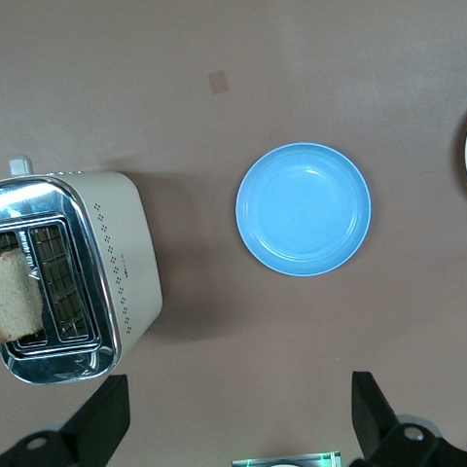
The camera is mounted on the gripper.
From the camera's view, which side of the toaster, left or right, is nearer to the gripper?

right

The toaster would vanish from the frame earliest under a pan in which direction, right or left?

right

